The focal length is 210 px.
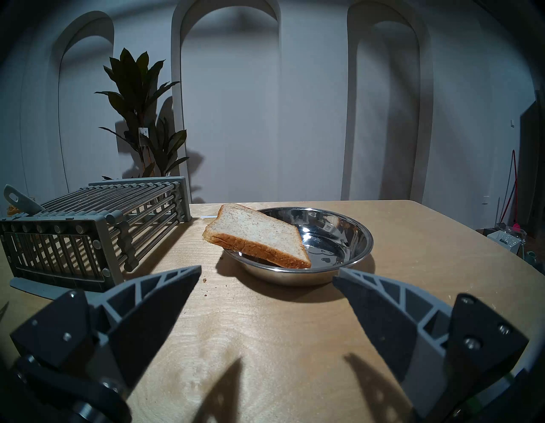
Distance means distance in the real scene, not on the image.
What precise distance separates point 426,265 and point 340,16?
1.861 m

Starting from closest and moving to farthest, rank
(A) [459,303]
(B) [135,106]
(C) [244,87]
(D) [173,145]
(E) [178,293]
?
1. (A) [459,303]
2. (E) [178,293]
3. (B) [135,106]
4. (D) [173,145]
5. (C) [244,87]

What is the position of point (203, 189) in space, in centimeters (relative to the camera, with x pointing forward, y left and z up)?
(181.9, 59.2, 19.8)

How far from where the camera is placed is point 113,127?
62.16 inches

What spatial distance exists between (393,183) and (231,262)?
2.051 m

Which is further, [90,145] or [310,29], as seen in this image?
[90,145]

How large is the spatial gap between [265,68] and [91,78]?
1.537 meters

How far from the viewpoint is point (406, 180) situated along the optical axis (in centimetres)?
187.1

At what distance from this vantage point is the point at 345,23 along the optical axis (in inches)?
51.01

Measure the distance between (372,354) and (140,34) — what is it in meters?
2.077

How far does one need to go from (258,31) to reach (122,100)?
114.7cm

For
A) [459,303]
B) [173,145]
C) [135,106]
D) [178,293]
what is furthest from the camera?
[173,145]

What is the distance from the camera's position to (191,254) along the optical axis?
0.292 metres

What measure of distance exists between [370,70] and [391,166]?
863mm

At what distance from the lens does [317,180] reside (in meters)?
1.662

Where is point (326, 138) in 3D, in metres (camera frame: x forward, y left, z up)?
(1.558, -0.434, 0.564)

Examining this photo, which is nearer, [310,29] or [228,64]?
[310,29]

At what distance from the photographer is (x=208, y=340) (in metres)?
0.161

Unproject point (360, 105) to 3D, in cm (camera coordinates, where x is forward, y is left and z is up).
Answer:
(166.6, -77.7, 91.1)

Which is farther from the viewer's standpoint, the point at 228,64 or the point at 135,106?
the point at 228,64

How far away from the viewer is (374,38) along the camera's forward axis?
4.895ft

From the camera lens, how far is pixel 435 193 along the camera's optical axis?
1.708 metres

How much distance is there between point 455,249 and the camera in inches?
11.27
